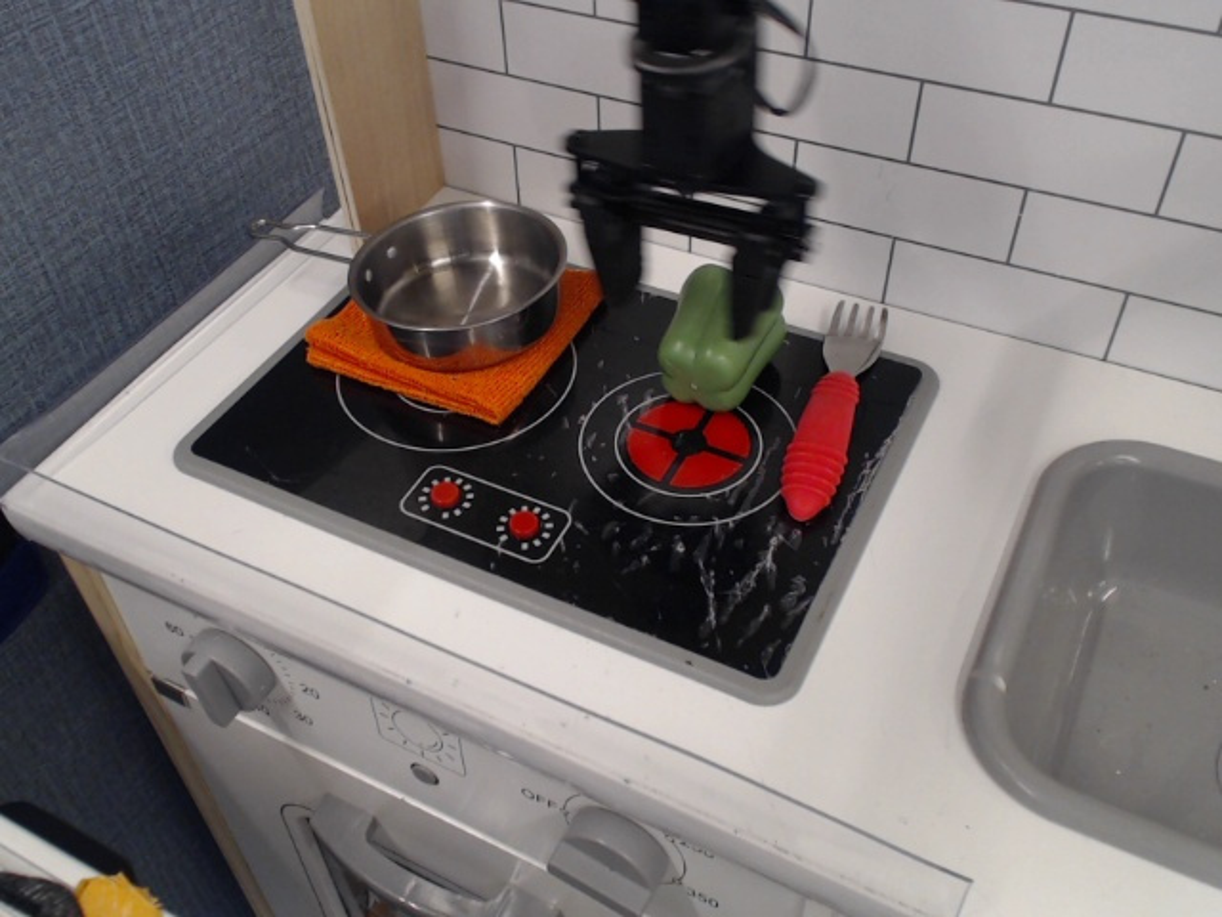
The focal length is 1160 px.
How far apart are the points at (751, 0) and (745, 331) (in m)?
0.125
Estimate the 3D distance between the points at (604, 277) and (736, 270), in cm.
6.1
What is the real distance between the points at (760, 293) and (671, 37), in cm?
10.0
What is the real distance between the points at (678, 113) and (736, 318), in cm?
8.5
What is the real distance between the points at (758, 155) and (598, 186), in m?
0.062
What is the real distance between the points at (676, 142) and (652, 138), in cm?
1.0
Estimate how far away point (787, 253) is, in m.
0.430
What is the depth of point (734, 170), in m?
0.424
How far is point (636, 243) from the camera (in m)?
0.480
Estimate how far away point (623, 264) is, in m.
0.474
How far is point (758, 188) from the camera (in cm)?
41.5
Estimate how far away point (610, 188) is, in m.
0.450
